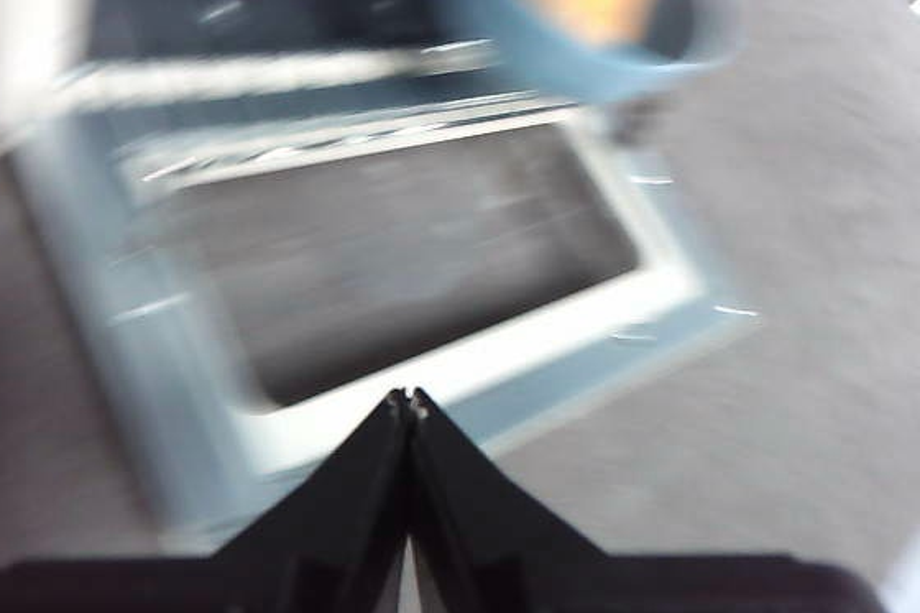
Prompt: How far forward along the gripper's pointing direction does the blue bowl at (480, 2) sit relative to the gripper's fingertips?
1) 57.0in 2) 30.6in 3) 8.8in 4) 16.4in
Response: 3

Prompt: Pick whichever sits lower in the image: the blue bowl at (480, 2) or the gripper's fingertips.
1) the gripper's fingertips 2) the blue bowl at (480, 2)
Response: 1

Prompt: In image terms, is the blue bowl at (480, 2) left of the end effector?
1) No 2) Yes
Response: 1

